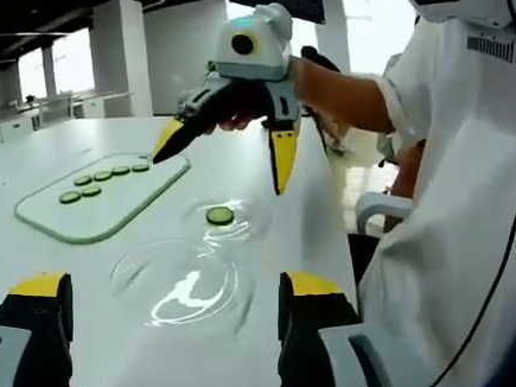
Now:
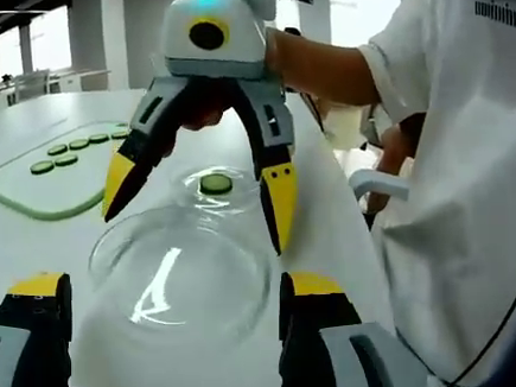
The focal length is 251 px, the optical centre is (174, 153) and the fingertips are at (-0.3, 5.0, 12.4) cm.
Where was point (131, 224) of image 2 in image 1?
[146, 251]
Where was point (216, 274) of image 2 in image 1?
[218, 296]
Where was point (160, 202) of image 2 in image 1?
[171, 232]
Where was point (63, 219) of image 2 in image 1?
[89, 244]
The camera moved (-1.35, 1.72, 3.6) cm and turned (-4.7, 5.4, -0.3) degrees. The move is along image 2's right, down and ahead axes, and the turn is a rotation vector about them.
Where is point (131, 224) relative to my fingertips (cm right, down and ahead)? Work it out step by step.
Same point in image 1: (146, 251)
Lens distortion: small
With the camera's turn undone = (146, 251) rotated by (4.7, -5.4, 0.3) degrees = (122, 229)
Shift in x = 122 − 131 = -9 px, too small to triangulate
Depth ≈ 20.0 cm
Right of the camera ≈ -3.6 cm
Down from the camera ≈ 5.9 cm
From the fingertips = (right, down, depth) − fingertips = (-3.6, 5.9, 20.0) − (-0.3, 5.0, 12.4) = (-3.3, 0.9, 7.6) cm
Between the fingers? no
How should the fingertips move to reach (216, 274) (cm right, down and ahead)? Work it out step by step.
Same point in image 1: (218, 296)
Lens distortion: too large to triangulate
Depth ≈ 14.5 cm
Right of the camera ≈ 2.7 cm
Down from the camera ≈ 7.7 cm
From the fingertips = (right, down, depth) − fingertips = (2.7, 7.7, 14.5) − (-0.3, 5.0, 12.4) = (3.0, 2.7, 2.1) cm
Between the fingers? no
